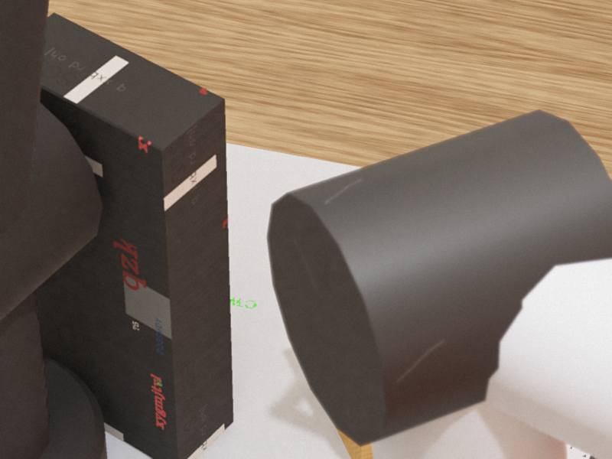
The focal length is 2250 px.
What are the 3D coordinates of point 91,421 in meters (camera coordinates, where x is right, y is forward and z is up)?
(-0.091, 0.954, -0.081)

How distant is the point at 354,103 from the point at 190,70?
198 mm

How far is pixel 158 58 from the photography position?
263.9cm

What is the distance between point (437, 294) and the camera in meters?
0.55

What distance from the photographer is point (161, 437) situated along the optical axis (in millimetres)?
968

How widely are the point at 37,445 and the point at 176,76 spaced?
17.0 centimetres

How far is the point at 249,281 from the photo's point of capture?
1.06m

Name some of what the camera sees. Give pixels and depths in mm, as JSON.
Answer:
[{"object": "box", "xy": [144, 247], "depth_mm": 891}]

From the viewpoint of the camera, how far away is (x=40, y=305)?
3.178 ft

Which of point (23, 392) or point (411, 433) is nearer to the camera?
point (411, 433)

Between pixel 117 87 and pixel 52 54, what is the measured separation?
33 millimetres

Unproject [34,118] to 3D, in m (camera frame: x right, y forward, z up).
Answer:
(-0.097, 0.804, 0.039)

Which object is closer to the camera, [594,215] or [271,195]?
[594,215]

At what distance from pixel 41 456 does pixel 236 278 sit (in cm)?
16.4

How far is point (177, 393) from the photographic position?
943mm

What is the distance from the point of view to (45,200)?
0.85 meters

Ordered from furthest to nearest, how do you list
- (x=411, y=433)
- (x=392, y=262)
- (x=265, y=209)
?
(x=265, y=209)
(x=411, y=433)
(x=392, y=262)

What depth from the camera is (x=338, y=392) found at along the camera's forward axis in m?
0.58
